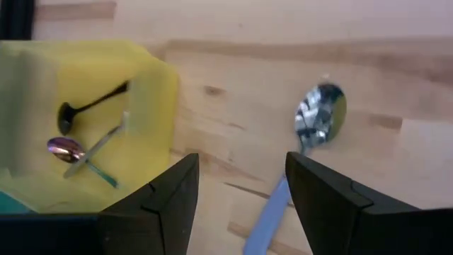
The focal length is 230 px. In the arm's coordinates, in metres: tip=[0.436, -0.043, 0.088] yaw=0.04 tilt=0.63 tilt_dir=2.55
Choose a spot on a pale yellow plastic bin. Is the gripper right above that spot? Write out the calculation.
Pale yellow plastic bin: pixel (55, 73)
Going straight down, the gripper lands at: (297, 148)
Error right in the image ≈ -0.347 m
Error up in the image ≈ 0.099 m
Image right, in the arm's axes = (cos(yaw), sin(yaw)) = (cos(0.04), sin(0.04)) = (0.999, 0.040)
Image up, in the arm's axes = (-sin(yaw), cos(yaw)) = (-0.040, 0.999)
Move = error right · image right + error up · image up = -0.347 · (0.999, 0.040) + 0.099 · (-0.040, 0.999) = (-0.351, 0.085) m
Goal = tip + move = (0.436, -0.043) + (-0.351, 0.085) = (0.085, 0.042) m
Length of the move = √((-0.351)² + 0.085²) = 0.361 m
Lined up (within 0.02 m)? 0.361 ≥ 0.02, so no
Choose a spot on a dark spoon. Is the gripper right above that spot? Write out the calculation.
Dark spoon: pixel (66, 112)
Going straight down, the gripper lands at: (297, 148)
Error right in the image ≈ -0.294 m
Error up in the image ≈ 0.038 m
Image right, in the arm's axes = (cos(yaw), sin(yaw)) = (cos(0.04), sin(0.04)) = (0.999, 0.040)
Image up, in the arm's axes = (-sin(yaw), cos(yaw)) = (-0.040, 0.999)
Move = error right · image right + error up · image up = -0.294 · (0.999, 0.040) + 0.038 · (-0.040, 0.999) = (-0.295, 0.026) m
Goal = tip + move = (0.436, -0.043) + (-0.295, 0.026) = (0.141, -0.017) m
Length of the move = √((-0.295)² + 0.026²) = 0.296 m
Lined up (within 0.02 m)? 0.296 ≥ 0.02, so no
